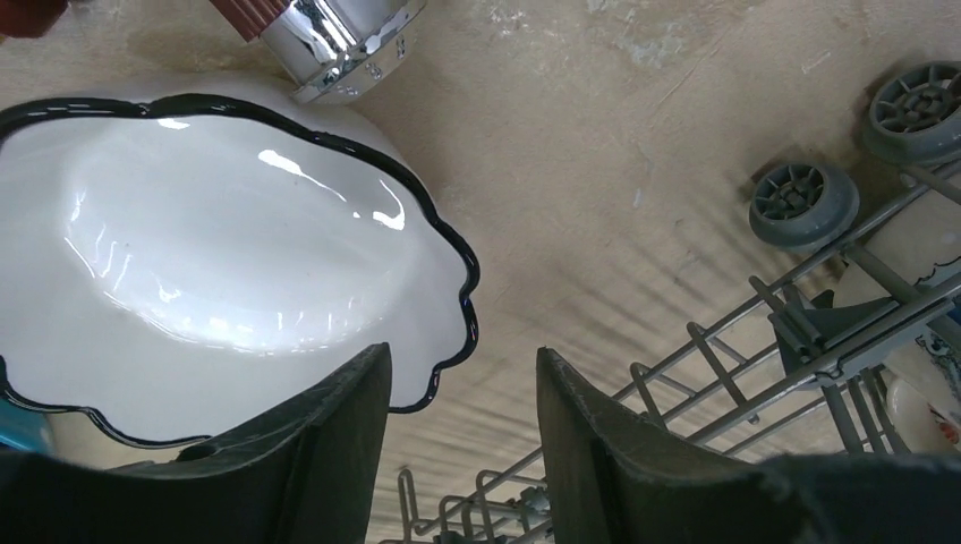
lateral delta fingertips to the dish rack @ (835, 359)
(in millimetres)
right by 115
